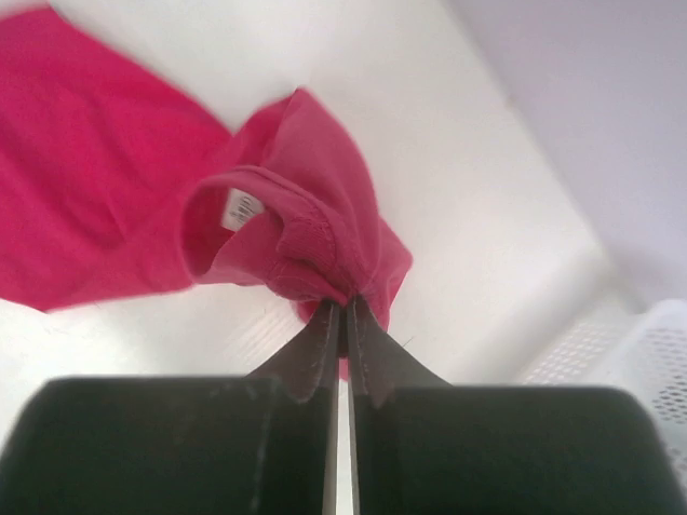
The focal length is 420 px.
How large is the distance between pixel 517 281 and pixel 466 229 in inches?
3.34

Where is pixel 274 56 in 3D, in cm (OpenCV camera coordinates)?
(-6.3, -18.4, 38.6)

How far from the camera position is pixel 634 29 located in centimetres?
30.3

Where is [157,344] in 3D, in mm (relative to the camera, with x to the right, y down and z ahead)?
(-164, 77, 369)

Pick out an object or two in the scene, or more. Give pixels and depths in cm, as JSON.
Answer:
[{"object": "crimson-pink t-shirt", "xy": [107, 181], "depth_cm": 35.0}]

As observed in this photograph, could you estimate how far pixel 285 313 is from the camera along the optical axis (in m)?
0.396

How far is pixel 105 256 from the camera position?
0.353 m

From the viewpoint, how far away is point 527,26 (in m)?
0.370

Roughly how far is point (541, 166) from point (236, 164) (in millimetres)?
326

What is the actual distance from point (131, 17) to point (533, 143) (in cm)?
40.6

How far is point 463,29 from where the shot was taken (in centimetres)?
42.9

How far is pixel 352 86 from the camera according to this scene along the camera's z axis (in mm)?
406

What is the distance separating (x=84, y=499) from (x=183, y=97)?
15.24 inches

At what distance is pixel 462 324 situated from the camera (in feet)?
1.454

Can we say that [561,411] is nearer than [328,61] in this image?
Yes

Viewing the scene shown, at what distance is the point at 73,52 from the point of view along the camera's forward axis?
340 millimetres

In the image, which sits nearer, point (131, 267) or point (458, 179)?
point (131, 267)

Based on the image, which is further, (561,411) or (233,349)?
(233,349)
